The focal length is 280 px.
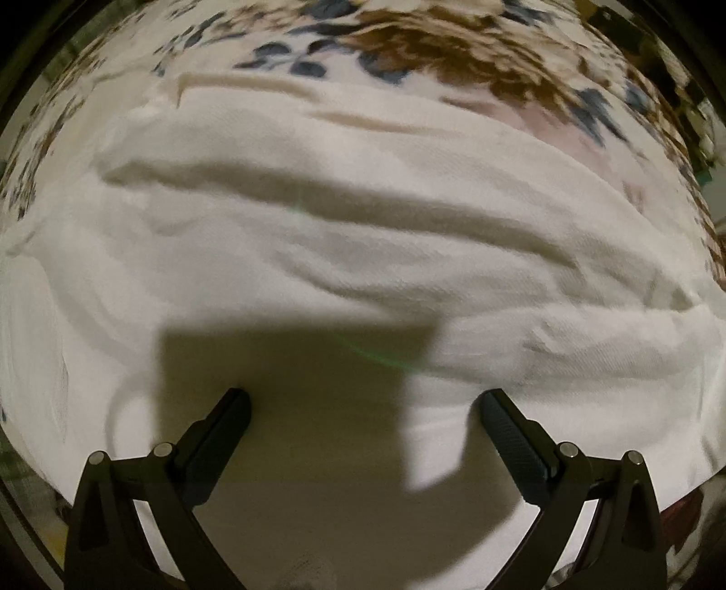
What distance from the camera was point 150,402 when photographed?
0.332ft

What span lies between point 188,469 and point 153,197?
116 mm

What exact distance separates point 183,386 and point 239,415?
0.113 feet

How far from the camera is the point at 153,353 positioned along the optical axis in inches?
3.95

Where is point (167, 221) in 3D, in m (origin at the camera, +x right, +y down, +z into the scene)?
(-0.088, -0.038, 0.096)

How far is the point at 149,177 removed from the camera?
3.62 inches

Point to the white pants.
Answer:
[344, 253]

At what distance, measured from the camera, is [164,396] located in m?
0.101

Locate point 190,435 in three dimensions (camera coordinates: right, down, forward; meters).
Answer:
(-0.057, 0.041, 0.070)

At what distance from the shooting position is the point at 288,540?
10.1 cm

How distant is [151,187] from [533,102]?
0.193 m

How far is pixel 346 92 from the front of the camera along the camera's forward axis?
9.0 cm

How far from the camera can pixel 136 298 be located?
9.7 cm

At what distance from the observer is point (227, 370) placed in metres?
0.103

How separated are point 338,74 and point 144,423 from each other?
0.196m
